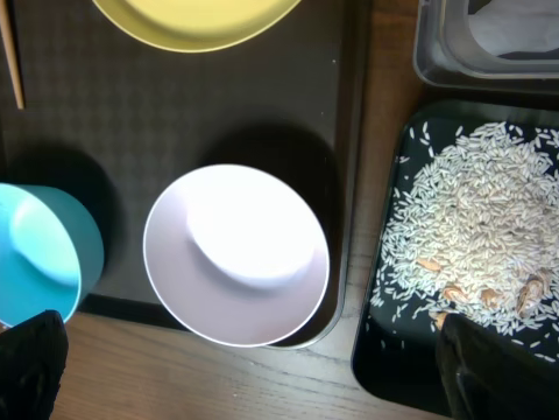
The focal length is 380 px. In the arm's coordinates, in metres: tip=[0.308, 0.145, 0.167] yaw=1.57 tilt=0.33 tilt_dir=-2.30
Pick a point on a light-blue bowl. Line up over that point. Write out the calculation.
Light-blue bowl: pixel (26, 233)
Going straight down, the gripper lands at: (309, 210)
Error right in the picture ≈ -0.247 m
Error up in the picture ≈ -0.039 m
Picture right, in the arm's axes = (cos(yaw), sin(yaw)) = (cos(1.57), sin(1.57)) = (0.001, 1.000)
Picture up, in the arm's axes = (-sin(yaw), cos(yaw)) = (-1.000, 0.001)
Move = error right × picture right + error up × picture up = -0.247 × (0.001, 1.000) + (-0.039) × (-1.000, 0.001) = (0.039, -0.247) m
Goal = tip + move = (0.308, 0.145) + (0.039, -0.247) = (0.347, -0.102) m
Length of the move = √(0.039² + (-0.247)²) = 0.250 m
Lined up before the move (within 0.02 m)? 0.250 ≥ 0.02, so no
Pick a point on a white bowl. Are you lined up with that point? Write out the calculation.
White bowl: pixel (239, 264)
Going straight down, the gripper lands at: (309, 210)
Error right in the picture ≈ -0.050 m
Error up in the picture ≈ -0.045 m
Picture right, in the arm's axes = (cos(yaw), sin(yaw)) = (cos(1.57), sin(1.57)) = (0.001, 1.000)
Picture up, in the arm's axes = (-sin(yaw), cos(yaw)) = (-1.000, 0.001)
Move = error right × picture right + error up × picture up = -0.050 × (0.001, 1.000) + (-0.045) × (-1.000, 0.001) = (0.045, -0.050) m
Goal = tip + move = (0.308, 0.145) + (0.045, -0.050) = (0.353, 0.095) m
Length of the move = √(0.045² + (-0.050)²) = 0.067 m
Lined up (within 0.02 m)? 0.067 ≥ 0.02, so no
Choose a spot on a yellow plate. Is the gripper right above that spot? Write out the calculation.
Yellow plate: pixel (178, 25)
Going straight down, the gripper lands at: (309, 210)
Error right in the picture ≈ -0.092 m
Error up in the picture ≈ 0.121 m
Picture right, in the arm's axes = (cos(yaw), sin(yaw)) = (cos(1.57), sin(1.57)) = (0.001, 1.000)
Picture up, in the arm's axes = (-sin(yaw), cos(yaw)) = (-1.000, 0.001)
Move = error right × picture right + error up × picture up = -0.092 × (0.001, 1.000) + 0.121 × (-1.000, 0.001) = (-0.121, -0.092) m
Goal = tip + move = (0.308, 0.145) + (-0.121, -0.092) = (0.187, 0.053) m
Length of the move = √((-0.121)² + (-0.092)²) = 0.152 m
Lined up (within 0.02 m)? 0.152 ≥ 0.02, so no
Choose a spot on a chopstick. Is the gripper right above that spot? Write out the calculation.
Chopstick: pixel (11, 41)
Going straight down, the gripper lands at: (309, 210)
Error right in the picture ≈ -0.235 m
Error up in the picture ≈ 0.118 m
Picture right, in the arm's axes = (cos(yaw), sin(yaw)) = (cos(1.57), sin(1.57)) = (0.001, 1.000)
Picture up, in the arm's axes = (-sin(yaw), cos(yaw)) = (-1.000, 0.001)
Move = error right × picture right + error up × picture up = -0.235 × (0.001, 1.000) + 0.118 × (-1.000, 0.001) = (-0.118, -0.235) m
Goal = tip + move = (0.308, 0.145) + (-0.118, -0.235) = (0.190, -0.090) m
Length of the move = √((-0.118)² + (-0.235)²) = 0.263 m
Lined up (within 0.02 m)? 0.263 ≥ 0.02, so no
